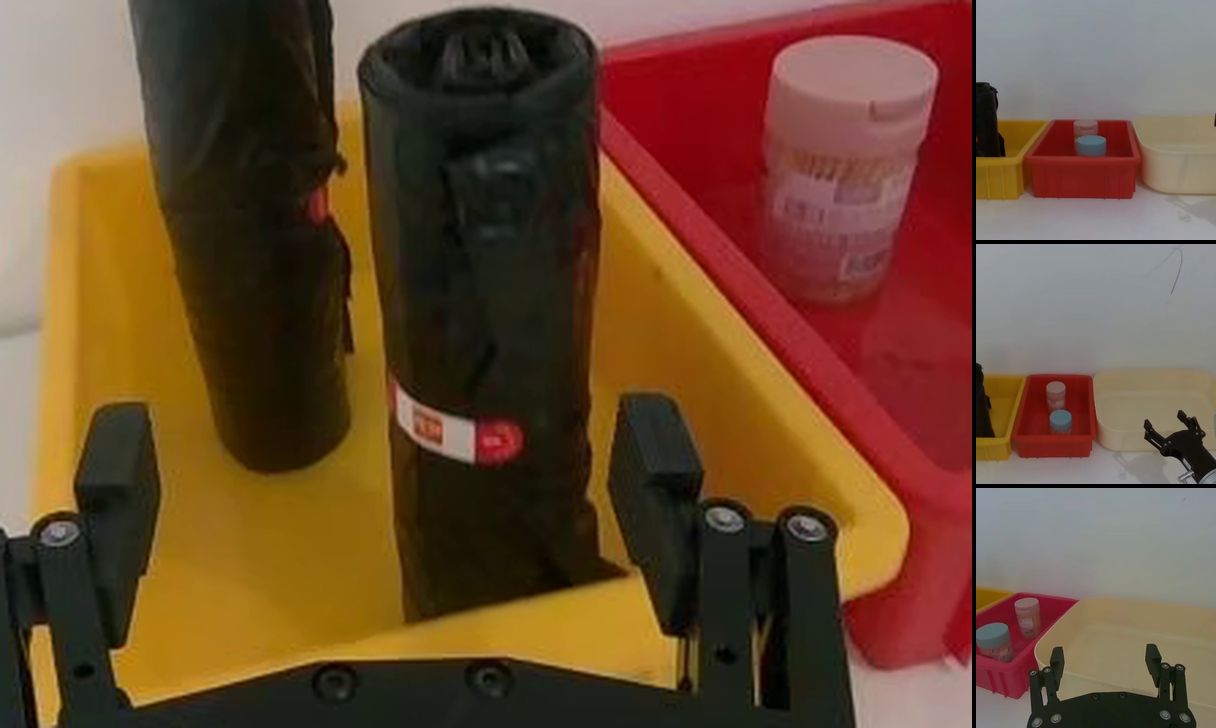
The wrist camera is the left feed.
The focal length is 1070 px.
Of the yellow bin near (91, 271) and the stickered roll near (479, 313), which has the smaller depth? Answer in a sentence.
Between the yellow bin near (91, 271) and the stickered roll near (479, 313), the one closer to the camera is the stickered roll.
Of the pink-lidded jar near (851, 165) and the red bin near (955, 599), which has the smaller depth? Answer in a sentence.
Between the pink-lidded jar near (851, 165) and the red bin near (955, 599), the one closer to the camera is the red bin.
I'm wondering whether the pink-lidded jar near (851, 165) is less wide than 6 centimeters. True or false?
true
